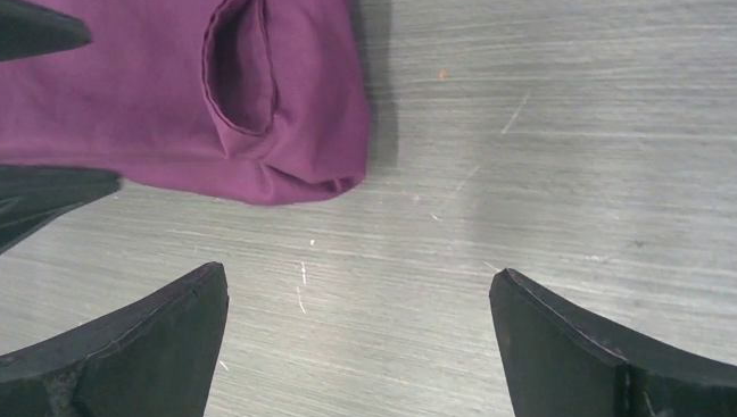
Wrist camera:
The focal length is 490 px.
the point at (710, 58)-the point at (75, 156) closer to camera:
the point at (710, 58)
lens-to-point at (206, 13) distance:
0.311 m
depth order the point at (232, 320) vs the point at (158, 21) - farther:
the point at (232, 320)
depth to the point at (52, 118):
0.346 m
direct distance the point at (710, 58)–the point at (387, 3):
0.191 m
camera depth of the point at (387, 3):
0.330 m
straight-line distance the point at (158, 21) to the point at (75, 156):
0.106 m
